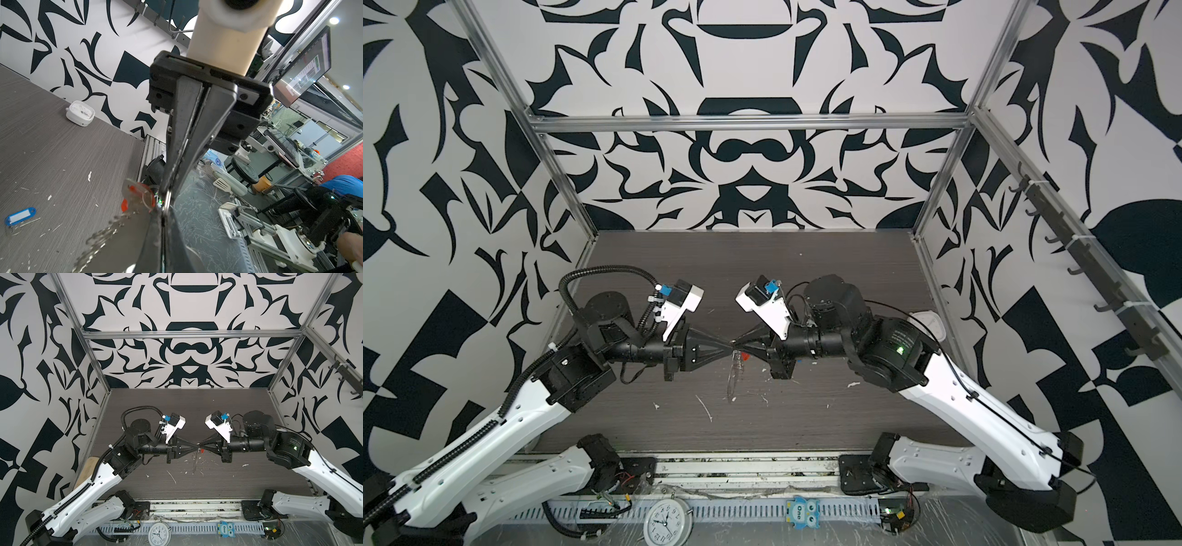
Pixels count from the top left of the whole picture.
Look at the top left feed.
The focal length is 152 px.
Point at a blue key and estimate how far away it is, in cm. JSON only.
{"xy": [20, 217], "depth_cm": 32.1}
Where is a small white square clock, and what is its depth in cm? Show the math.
Pixel: (80, 113)
Edges: (74, 123), (86, 103)
Apparent size = sqrt((86 - 74)**2 + (123 - 103)**2) = 23 px
True size ~ 9.0 cm
Distance from the camera = focal length * true size / apparent size = 152 * 9.0 / 23 = 59.5 cm
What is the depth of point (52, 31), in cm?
59.8
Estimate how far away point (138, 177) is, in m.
0.57
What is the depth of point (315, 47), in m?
0.47
